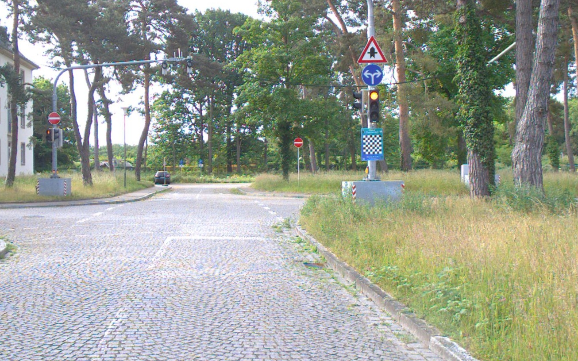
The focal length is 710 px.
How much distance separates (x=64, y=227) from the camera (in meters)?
19.8

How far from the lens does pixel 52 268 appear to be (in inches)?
444

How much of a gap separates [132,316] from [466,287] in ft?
11.1

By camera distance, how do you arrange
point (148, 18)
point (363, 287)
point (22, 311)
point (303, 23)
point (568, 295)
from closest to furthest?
point (568, 295) < point (22, 311) < point (363, 287) < point (303, 23) < point (148, 18)

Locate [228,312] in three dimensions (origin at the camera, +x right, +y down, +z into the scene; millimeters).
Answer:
(-657, 1368, 7733)

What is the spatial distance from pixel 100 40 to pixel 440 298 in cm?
3707

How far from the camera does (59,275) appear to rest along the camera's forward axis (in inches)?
402

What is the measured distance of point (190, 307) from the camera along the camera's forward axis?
8.00 meters

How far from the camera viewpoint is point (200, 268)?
11090mm

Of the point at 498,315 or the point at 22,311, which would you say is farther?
the point at 22,311

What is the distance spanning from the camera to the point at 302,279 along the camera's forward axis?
10380 millimetres

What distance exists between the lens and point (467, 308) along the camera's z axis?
7077 mm

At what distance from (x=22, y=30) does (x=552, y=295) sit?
4321 cm

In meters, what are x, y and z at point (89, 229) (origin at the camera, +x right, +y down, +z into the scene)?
(-5.33, 1.25, 18.77)

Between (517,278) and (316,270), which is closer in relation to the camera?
(517,278)

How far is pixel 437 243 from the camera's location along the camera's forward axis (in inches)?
358

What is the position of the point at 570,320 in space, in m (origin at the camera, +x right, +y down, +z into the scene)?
(2.15, 1.02, 5.63)

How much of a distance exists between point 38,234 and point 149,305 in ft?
37.4

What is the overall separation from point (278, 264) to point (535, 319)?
6.21 metres

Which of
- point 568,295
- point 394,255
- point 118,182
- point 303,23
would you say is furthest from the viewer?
point 303,23

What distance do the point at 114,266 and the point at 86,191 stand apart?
30.1 m

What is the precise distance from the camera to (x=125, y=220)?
71.2 feet
